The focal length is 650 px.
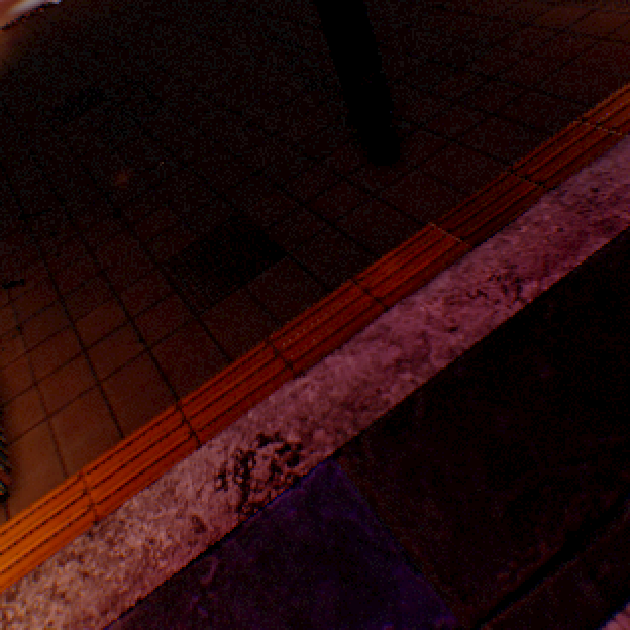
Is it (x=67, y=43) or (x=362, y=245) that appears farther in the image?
(x=67, y=43)

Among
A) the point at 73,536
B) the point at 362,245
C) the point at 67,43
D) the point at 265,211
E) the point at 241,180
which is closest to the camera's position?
the point at 73,536

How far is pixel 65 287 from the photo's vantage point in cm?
388

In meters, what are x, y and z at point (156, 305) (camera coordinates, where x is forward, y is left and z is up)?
(3.50, 0.88, 0.06)

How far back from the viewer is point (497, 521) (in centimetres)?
235

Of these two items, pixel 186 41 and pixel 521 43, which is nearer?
pixel 521 43

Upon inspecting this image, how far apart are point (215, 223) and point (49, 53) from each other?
538 cm

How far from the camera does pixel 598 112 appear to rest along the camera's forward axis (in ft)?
11.4

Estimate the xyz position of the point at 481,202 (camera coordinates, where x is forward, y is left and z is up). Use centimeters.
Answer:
(327, -81, 58)

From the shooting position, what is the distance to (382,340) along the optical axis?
2810 mm

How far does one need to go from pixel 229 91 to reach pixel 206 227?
178 cm

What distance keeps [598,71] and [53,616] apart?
378 centimetres

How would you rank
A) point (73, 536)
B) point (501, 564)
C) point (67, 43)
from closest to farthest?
point (501, 564)
point (73, 536)
point (67, 43)

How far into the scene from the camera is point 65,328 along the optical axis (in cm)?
361

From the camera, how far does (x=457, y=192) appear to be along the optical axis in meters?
3.39

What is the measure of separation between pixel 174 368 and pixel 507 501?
156 centimetres

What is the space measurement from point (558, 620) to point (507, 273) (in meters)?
1.26

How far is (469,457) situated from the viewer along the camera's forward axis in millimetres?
2469

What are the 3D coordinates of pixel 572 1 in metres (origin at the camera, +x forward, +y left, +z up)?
(4.35, -1.73, 2.15)

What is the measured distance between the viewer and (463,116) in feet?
12.6

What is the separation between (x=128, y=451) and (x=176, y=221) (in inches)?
64.6

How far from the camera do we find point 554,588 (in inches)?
88.5
